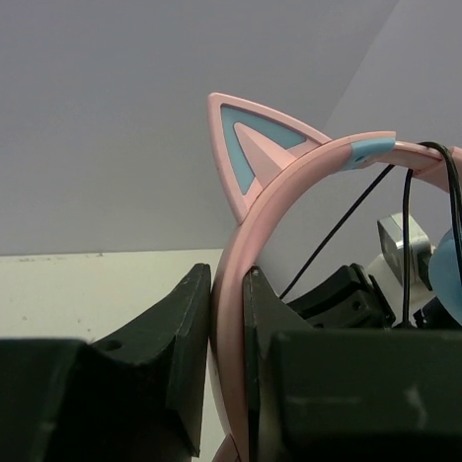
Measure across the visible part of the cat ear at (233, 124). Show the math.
True size: about 4.0 cm
Endpoints: (208, 97), (277, 173)
Apparent size = sqrt((277 - 208)^2 + (173 - 97)^2) = 103 px
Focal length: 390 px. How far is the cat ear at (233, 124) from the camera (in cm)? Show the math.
Distance = focal length * true size / apparent size = 390 * 4.0 / 103 = 15.1 cm
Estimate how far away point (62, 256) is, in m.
0.745
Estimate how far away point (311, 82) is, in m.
0.726
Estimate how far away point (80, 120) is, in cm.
54.9
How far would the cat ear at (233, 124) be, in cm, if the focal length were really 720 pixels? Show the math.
Distance = focal length * true size / apparent size = 720 * 4.0 / 103 = 28.0 cm
